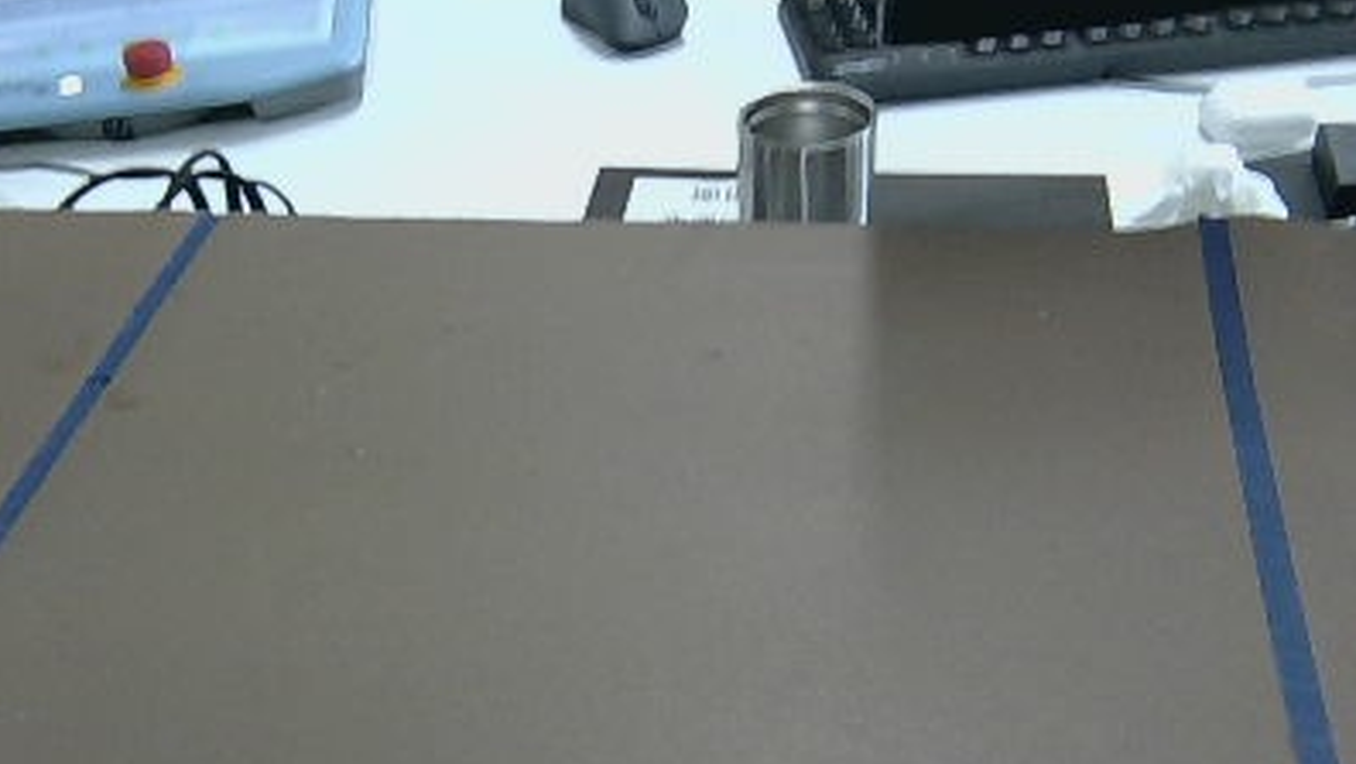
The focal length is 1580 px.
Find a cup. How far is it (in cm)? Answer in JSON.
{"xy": [799, 135], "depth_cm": 65.0}
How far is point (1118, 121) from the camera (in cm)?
86.9
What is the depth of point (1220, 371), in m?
0.530
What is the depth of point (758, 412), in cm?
53.4
